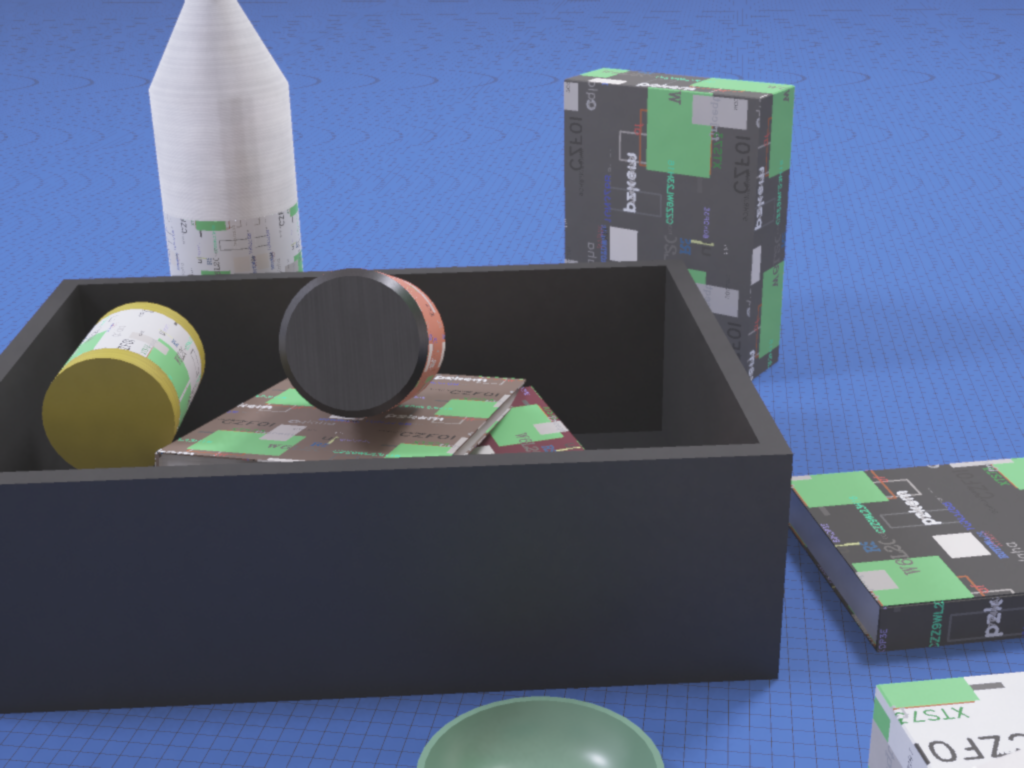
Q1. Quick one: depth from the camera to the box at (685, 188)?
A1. 0.973m

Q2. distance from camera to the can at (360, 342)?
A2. 0.661m

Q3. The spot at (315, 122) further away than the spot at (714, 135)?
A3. yes

